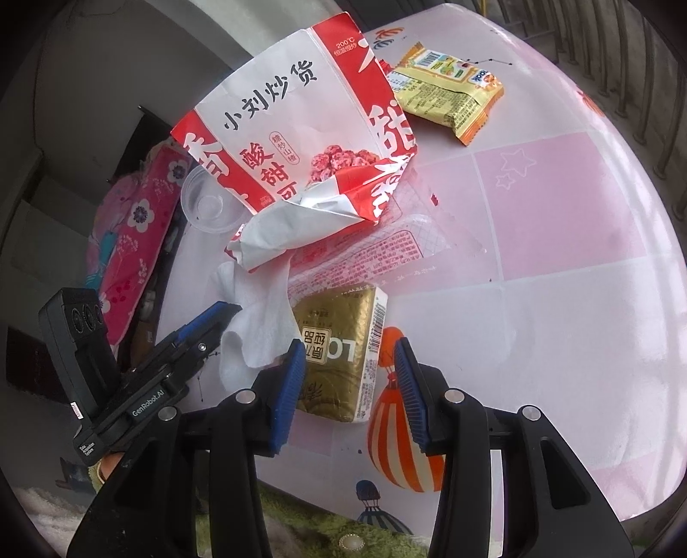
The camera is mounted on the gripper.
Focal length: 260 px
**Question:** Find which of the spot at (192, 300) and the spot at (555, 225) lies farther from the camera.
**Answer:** That's the spot at (192, 300).

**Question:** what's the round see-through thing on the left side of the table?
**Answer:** It's a clear plastic cup or small tub.

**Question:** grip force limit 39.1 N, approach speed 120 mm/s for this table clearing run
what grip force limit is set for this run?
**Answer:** 39.1 N

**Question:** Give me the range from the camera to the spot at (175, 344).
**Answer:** Roughly 16.9 cm from the viewpoint.

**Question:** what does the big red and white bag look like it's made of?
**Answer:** It looks like it's made of paper.

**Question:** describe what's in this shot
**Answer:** A gripper with dark jaws is over a pink and white tabletop holding a red and white snack bag, a gold box, a yellow packet, a crumpled white tissue and clear plastic, with a second gripper at the left.

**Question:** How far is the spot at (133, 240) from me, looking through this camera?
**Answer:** Roughly 142.5 cm from the viewpoint.

